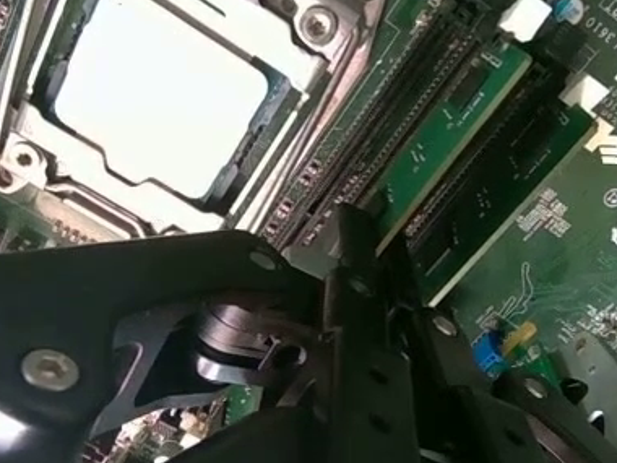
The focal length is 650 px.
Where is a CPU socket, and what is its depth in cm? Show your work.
Location: (181, 69)
Endpoints: (16, 29), (328, 123)
Apparent span = sqrt((328 - 16)**2 + (123 - 29)**2) = 326 px
True span ~ 7.8 cm
Distance = focal length * true span / apparent span = 650 * 7.8 / 326 = 15.6 cm
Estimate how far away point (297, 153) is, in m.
0.166
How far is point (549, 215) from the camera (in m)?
0.172
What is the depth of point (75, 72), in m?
0.154
